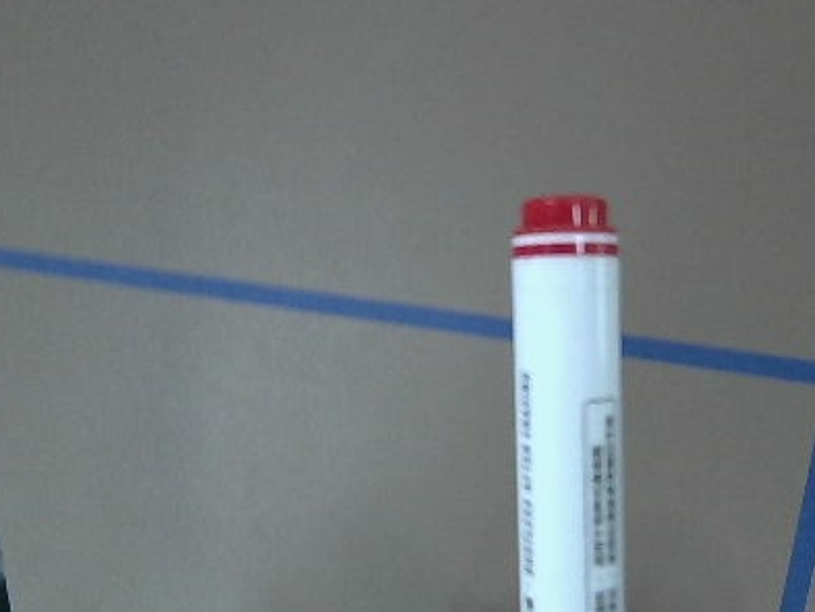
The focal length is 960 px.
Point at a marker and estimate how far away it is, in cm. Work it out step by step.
Position in the image: (567, 241)
Opposite edges: (518, 509), (622, 507)
Size in pixels = √((622 - 518)² + (509 - 507)²) = 104 px
Physical size ≈ 1.3 cm
Depth = focal length × physical size / size in pixels = 960 × 1.3 / 104 = 12.0 cm
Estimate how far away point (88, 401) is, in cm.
45.1
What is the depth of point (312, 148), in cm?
38.2
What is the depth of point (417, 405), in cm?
41.2
